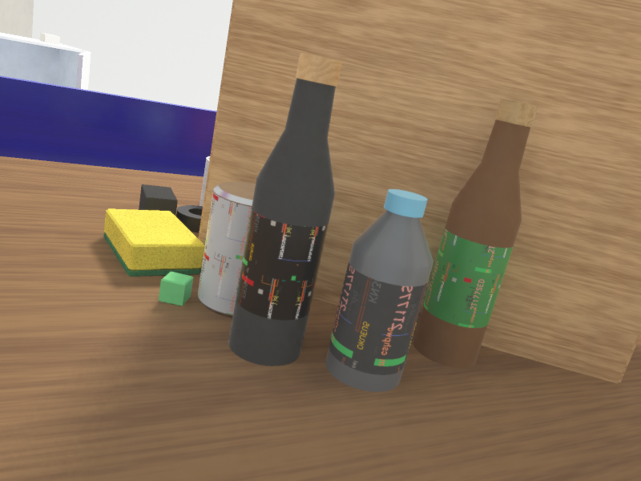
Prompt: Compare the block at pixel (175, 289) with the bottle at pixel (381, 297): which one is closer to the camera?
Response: Of the block at pixel (175, 289) and the bottle at pixel (381, 297), the camera is closer to the bottle.

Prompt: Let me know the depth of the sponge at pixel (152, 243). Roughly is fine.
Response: From the lens, the sponge at pixel (152, 243) is about 52 cm away.

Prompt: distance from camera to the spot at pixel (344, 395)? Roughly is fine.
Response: The distance between the lens and the spot at pixel (344, 395) is 40 cm.

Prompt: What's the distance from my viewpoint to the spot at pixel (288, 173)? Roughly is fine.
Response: Along the camera's viewing axis, the spot at pixel (288, 173) is 38 cm out.

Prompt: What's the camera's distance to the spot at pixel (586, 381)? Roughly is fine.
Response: Relative to the camera, the spot at pixel (586, 381) sits at a depth of 51 cm.

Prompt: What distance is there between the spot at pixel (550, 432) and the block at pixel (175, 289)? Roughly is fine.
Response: The actual distance between the spot at pixel (550, 432) and the block at pixel (175, 289) is close to 33 cm.

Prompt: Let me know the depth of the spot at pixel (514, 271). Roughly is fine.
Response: The camera sees the spot at pixel (514, 271) at a depth of 51 cm.

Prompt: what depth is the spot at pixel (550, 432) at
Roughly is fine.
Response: The spot at pixel (550, 432) appears at a camera distance of 41 cm.

